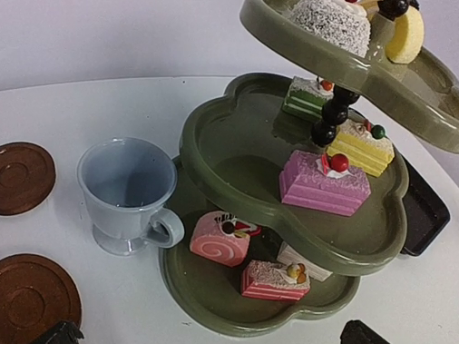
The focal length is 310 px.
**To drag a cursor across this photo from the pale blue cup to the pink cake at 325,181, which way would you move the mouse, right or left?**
right

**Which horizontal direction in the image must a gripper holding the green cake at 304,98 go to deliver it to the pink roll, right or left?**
left

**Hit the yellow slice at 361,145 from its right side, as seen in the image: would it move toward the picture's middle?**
yes

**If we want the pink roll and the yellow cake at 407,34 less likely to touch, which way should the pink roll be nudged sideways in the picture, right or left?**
left

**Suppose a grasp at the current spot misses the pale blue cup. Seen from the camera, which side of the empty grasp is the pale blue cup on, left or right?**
left

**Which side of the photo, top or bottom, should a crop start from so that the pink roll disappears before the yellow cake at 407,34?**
bottom

